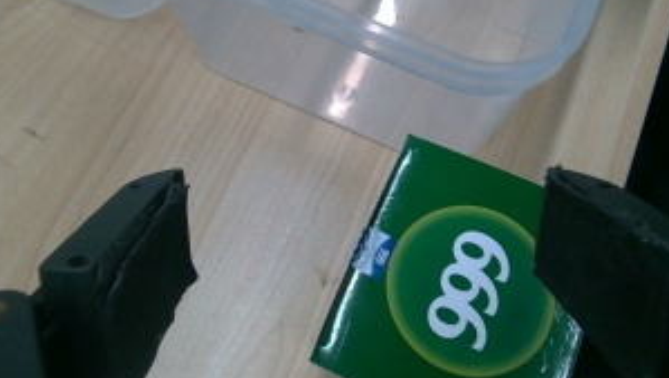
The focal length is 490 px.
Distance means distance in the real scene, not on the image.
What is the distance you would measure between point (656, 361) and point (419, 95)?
0.136 meters

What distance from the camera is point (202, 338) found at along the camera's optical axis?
0.228 m

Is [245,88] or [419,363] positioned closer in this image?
[419,363]

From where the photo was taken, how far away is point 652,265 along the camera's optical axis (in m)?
0.072

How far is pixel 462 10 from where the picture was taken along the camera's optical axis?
281mm

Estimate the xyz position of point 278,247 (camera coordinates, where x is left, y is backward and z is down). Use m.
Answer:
(0.028, -0.238, 0.028)

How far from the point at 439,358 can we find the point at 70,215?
195mm

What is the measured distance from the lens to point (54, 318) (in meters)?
0.065

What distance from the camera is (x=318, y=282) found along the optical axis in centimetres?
23.4

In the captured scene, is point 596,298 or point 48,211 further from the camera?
point 48,211

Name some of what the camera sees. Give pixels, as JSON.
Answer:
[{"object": "large clear plastic box", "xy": [399, 48]}]

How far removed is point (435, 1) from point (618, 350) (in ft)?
0.801

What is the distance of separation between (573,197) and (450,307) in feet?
0.247

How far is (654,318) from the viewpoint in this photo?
72 millimetres

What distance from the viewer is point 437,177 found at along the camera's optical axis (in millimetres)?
167

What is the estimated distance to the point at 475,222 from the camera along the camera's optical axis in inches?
6.41

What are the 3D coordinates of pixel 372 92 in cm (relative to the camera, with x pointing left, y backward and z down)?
(-1.6, -20.6, -4.1)

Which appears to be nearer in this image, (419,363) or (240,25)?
(419,363)
